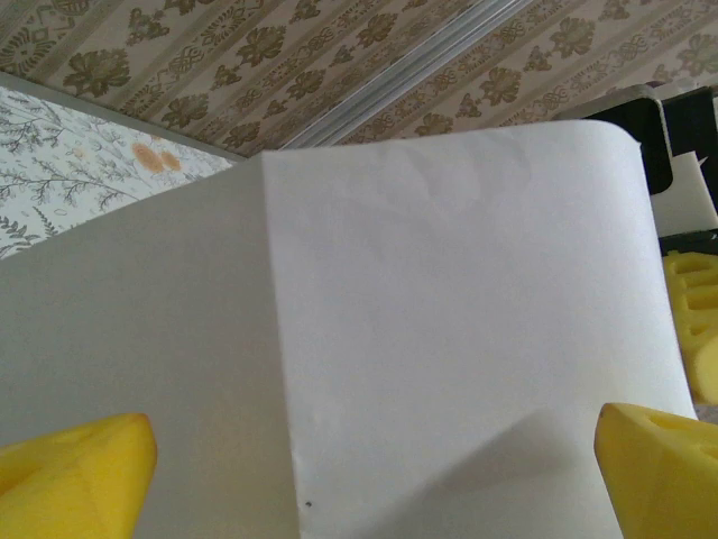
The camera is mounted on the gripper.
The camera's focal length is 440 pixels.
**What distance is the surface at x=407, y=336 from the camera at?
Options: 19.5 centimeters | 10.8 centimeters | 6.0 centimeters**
10.8 centimeters

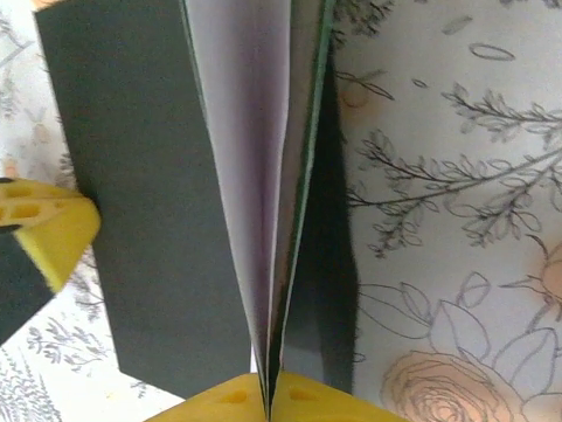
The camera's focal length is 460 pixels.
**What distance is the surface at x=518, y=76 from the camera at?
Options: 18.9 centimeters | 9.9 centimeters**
9.9 centimeters

